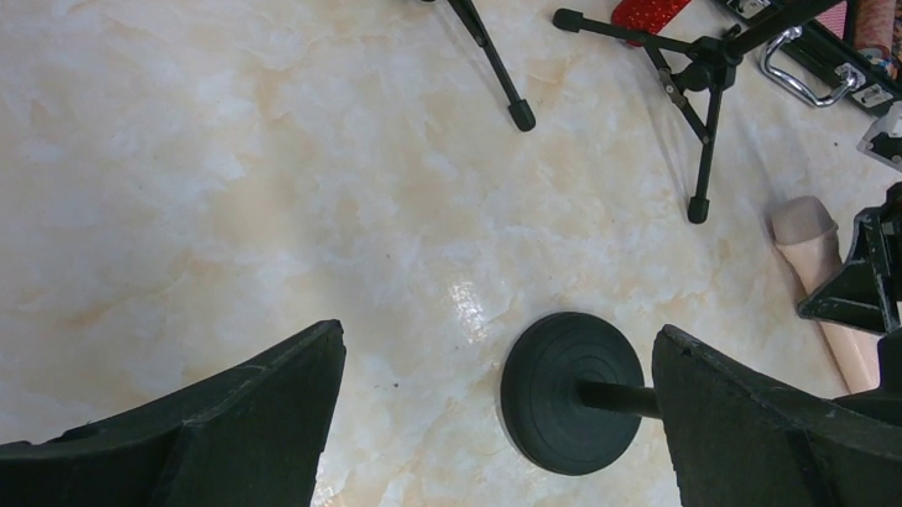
The left/right gap between the gripper fingers and the disc near (573,437) measures 2.1 inches to the right.
The approach depth from the fingertips to the disc near (573,437) is about 2.4 inches.
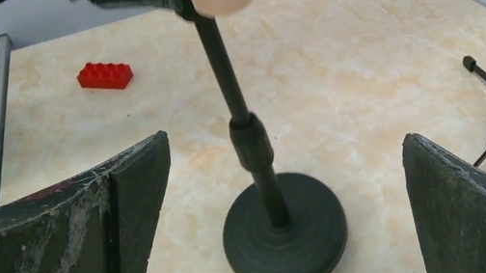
The left/right gap between the gripper fingers and the round-base stand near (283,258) measures 0.3 inches to the left.
The approach depth from the fingertips to the round-base stand is about 1.4 inches.
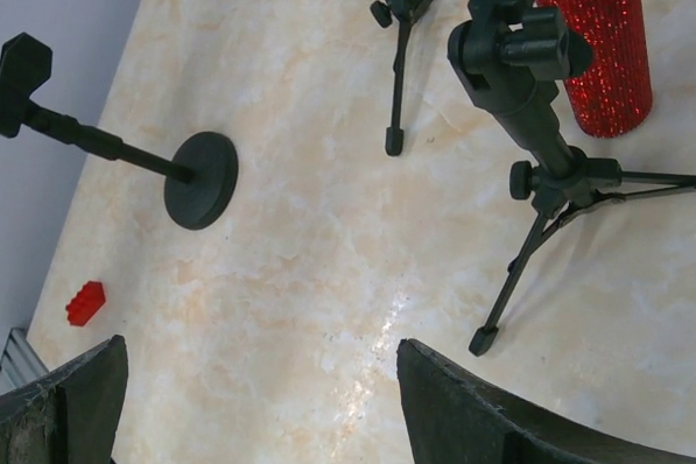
The left/right gap between the gripper fingers and the glittery red microphone measures 7.2 inches to the right.
The approach depth from the fingertips to the glittery red microphone is about 6.6 inches.
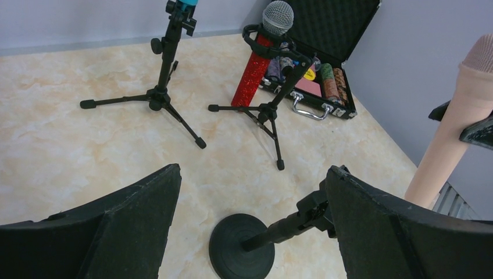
The left/right gap between the gripper fingers and the microphone near (470,108) measures 8.6 inches to the right.
The approach depth from the fingertips to the round-base stand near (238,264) is about 0.7 inches.
